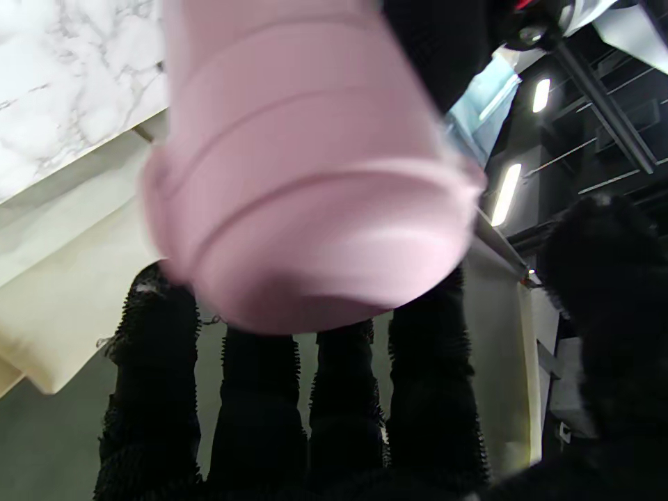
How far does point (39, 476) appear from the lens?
0.425m

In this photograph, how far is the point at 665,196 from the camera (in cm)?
258.4

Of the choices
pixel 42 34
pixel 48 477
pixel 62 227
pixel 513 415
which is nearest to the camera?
pixel 42 34

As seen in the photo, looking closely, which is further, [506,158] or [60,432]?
[506,158]

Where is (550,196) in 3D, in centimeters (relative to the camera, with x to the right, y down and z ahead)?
(192.7, -47.9, 336.7)

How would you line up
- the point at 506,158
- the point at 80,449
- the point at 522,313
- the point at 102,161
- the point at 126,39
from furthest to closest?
the point at 506,158, the point at 522,313, the point at 102,161, the point at 80,449, the point at 126,39

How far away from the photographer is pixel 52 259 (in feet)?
1.746

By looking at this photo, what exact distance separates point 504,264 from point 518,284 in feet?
0.270

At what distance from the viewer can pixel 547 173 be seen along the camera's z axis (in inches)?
140.11

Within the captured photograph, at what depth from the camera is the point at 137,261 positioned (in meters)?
0.605

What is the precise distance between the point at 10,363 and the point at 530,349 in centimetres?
118.3

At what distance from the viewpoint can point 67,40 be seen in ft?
0.948

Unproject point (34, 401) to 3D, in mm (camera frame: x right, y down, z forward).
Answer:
(-365, 183, 457)

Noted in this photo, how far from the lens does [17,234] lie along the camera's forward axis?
0.505 m

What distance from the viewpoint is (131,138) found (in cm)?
66.4

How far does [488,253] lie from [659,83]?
10.707 feet

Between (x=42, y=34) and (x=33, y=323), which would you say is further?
(x=33, y=323)

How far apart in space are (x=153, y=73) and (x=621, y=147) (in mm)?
982

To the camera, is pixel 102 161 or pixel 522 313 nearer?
pixel 102 161

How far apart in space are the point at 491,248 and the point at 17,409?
4.053 ft

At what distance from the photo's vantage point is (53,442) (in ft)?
1.473

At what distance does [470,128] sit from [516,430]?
6.543ft

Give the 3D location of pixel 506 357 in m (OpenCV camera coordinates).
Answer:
(0.462, 0.286, 1.011)
